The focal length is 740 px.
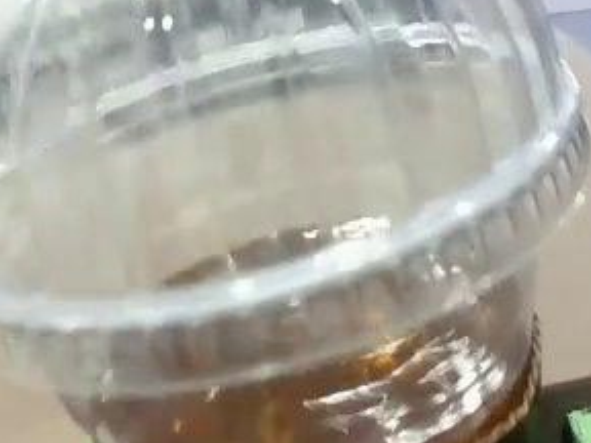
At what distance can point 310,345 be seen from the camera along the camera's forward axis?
0.246ft

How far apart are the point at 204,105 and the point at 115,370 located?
3.0 centimetres

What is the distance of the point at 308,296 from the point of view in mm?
73

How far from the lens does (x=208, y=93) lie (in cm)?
8.1

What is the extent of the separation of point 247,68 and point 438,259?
2.9cm

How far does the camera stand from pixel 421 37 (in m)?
0.081

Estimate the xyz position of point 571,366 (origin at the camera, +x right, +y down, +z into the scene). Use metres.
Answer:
(0.104, 0.055, 0.265)

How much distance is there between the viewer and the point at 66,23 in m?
0.084

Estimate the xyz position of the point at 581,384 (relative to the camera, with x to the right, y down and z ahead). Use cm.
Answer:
(8.7, 5.0, 21.2)

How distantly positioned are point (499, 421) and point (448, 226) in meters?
0.030

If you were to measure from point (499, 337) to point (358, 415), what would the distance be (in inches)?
0.77

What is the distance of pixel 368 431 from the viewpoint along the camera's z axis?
0.086 meters

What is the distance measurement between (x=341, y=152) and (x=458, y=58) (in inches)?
0.70

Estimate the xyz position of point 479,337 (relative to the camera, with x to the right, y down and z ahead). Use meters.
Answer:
(0.022, 0.014, 0.085)

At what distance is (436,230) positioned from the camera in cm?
7.6

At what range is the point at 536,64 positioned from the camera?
8.5cm

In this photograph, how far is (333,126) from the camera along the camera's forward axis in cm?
7.9

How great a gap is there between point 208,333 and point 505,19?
50 millimetres
